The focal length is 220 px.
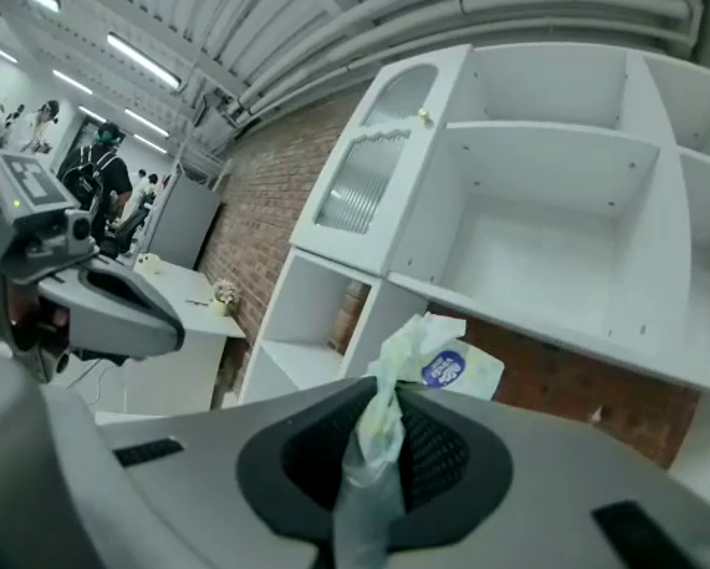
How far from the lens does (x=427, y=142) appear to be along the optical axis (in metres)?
0.348

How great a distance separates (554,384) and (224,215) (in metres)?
2.631

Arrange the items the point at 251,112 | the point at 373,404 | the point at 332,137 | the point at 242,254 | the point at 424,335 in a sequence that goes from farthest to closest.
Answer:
the point at 251,112 > the point at 242,254 > the point at 332,137 > the point at 424,335 > the point at 373,404

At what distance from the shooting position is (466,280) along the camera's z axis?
0.500 m

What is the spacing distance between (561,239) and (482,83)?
1.576ft

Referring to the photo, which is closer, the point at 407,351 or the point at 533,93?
the point at 407,351

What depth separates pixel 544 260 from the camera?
0.390m

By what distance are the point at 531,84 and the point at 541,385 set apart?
77.3 cm

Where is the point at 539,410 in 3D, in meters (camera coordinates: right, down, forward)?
(0.428, 0.310, 0.387)

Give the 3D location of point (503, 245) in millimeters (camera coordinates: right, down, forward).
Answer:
(352, -91, 457)

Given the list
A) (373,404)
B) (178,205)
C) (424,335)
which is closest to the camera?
(373,404)

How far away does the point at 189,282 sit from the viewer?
5.088 ft

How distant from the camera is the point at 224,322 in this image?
3.936 ft

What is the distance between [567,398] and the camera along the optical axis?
35.3 cm

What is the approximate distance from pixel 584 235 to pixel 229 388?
5.541 ft

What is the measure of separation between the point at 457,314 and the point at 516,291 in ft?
0.575

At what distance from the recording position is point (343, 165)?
508 mm

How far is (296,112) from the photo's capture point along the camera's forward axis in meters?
1.756

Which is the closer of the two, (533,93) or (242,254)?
(533,93)

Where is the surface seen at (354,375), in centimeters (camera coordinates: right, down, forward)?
(-0.3, 16.2, 38.6)

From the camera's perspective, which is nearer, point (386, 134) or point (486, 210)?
point (386, 134)

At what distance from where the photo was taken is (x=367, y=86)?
116.7cm

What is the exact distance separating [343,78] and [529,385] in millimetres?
2109
